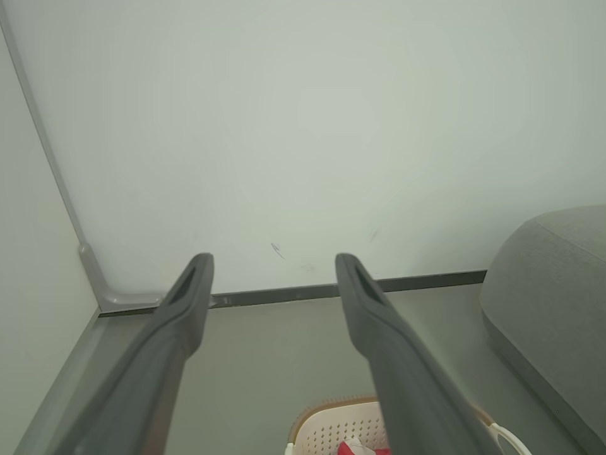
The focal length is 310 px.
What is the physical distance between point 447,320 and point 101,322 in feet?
3.049

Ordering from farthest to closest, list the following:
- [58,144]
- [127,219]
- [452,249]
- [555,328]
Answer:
1. [452,249]
2. [127,219]
3. [58,144]
4. [555,328]

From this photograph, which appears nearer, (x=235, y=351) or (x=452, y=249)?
(x=235, y=351)

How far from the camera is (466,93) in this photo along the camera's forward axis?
71.0 cm

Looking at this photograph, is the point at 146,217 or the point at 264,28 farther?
the point at 146,217

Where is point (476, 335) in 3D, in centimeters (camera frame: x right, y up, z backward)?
(42.3, -26.5, -78.6)

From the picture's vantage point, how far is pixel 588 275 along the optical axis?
489 mm

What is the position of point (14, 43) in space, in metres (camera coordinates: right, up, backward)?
(-0.564, 0.361, -0.531)

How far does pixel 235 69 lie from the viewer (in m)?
0.624

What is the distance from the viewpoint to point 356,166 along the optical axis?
2.486 ft

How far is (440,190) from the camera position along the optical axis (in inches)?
32.26

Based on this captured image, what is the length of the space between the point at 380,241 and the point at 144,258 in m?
0.636

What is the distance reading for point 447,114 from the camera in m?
0.728

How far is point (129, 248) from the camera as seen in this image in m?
0.770

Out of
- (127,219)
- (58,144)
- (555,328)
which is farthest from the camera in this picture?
(127,219)

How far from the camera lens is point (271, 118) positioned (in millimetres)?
679

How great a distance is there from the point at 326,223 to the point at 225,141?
0.330 m

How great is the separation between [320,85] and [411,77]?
19.9cm

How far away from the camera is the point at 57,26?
53.9 cm

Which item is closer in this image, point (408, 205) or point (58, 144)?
point (58, 144)

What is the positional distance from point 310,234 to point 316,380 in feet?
1.136

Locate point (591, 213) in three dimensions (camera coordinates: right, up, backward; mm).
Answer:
(518, 25, -571)

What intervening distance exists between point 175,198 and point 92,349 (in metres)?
0.443
